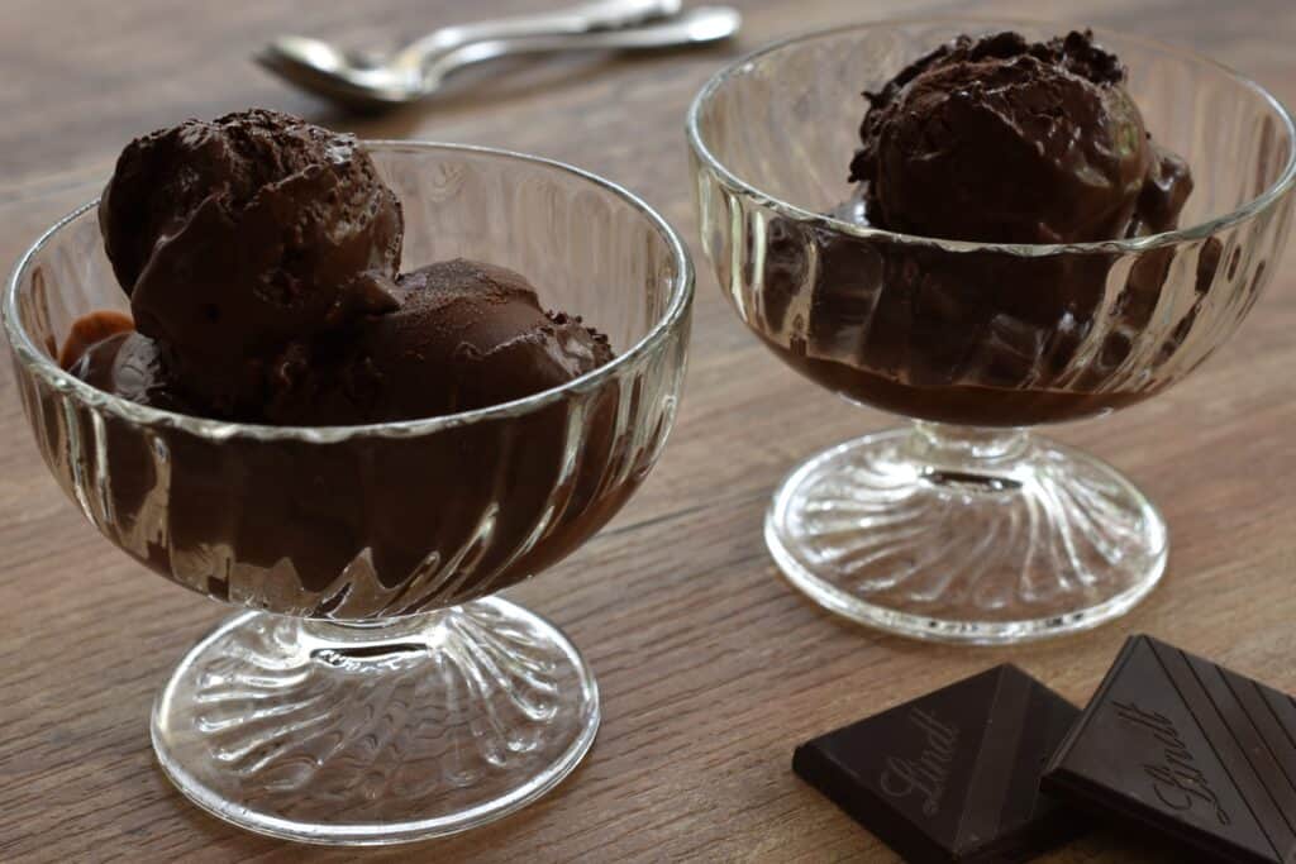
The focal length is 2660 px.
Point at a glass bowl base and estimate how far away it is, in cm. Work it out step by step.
Position in the image: (377, 721)
Edges: (156, 738), (595, 706)
Apparent size = sqrt((595 - 156)^2 + (738 - 706)^2) = 440 px
Real size ≈ 6.7 cm
Distance from the camera = focal length * real size / apparent size = 2660 * 6.7 / 440 = 40.5 cm
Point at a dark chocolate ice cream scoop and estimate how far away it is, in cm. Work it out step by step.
Position in the image: (443, 353)
Edges: (270, 401), (579, 319)
Apparent size = sqrt((579 - 270)^2 + (401 - 319)^2) = 320 px
Real size ≈ 4.5 cm
Distance from the camera = focal length * real size / apparent size = 2660 * 4.5 / 320 = 37.4 cm
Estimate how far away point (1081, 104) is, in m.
0.424
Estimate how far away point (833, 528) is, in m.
0.462
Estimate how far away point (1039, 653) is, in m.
0.429
